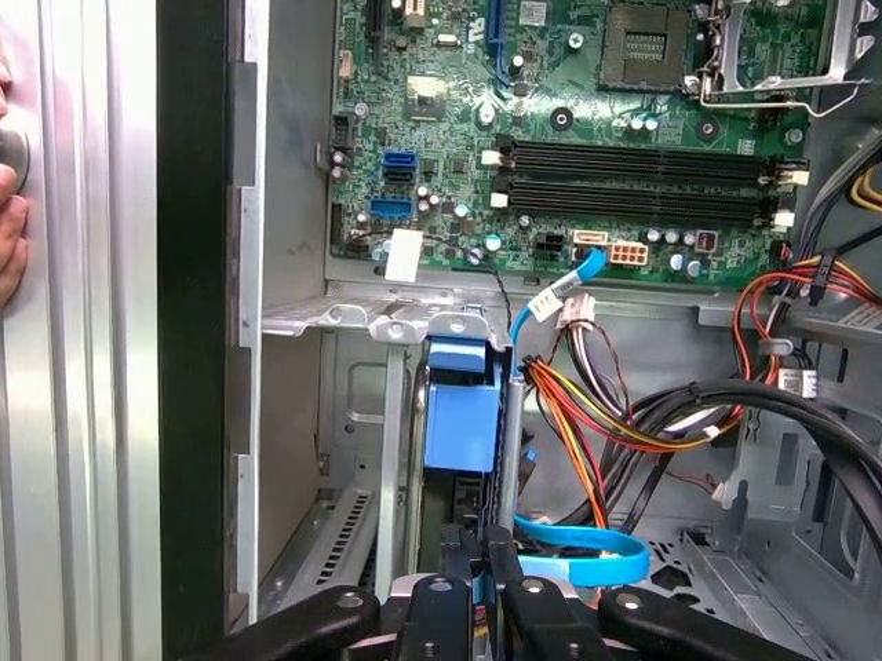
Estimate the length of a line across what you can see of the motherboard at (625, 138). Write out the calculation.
Actual size ≈ 24.5 cm
Edge pixels: (334, 120), (801, 150)
Size in pixels = √((801 - 334)² + (150 - 120)²) = 468 px
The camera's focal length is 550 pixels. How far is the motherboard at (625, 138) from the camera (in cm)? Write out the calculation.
Depth = focal length × actual size / size in pixels = 550 × 24.5 / 468 = 28.8 cm
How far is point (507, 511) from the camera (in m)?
0.18
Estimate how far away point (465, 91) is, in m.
0.29
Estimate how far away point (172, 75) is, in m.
0.14
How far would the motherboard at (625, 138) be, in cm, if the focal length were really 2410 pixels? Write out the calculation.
Depth = focal length × actual size / size in pixels = 2410 × 24.5 / 468 = 126.2 cm
